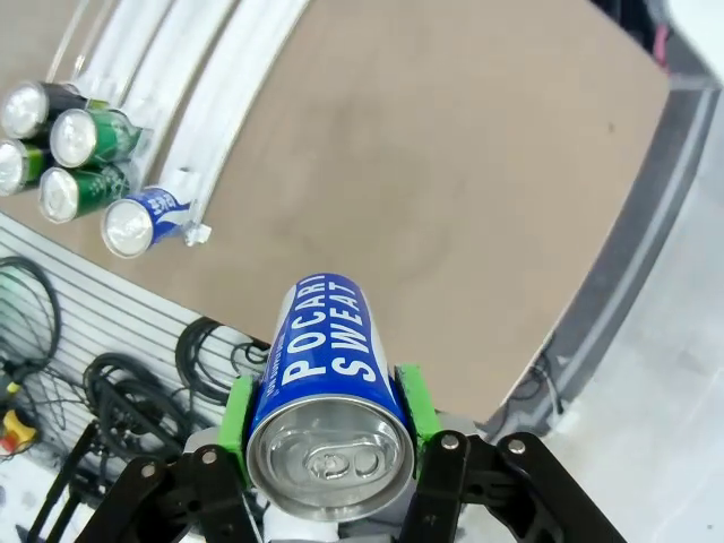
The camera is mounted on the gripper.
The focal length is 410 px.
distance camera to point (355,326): 0.16 metres
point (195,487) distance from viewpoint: 0.09 metres
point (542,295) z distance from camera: 0.53 metres
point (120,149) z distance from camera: 0.34 metres
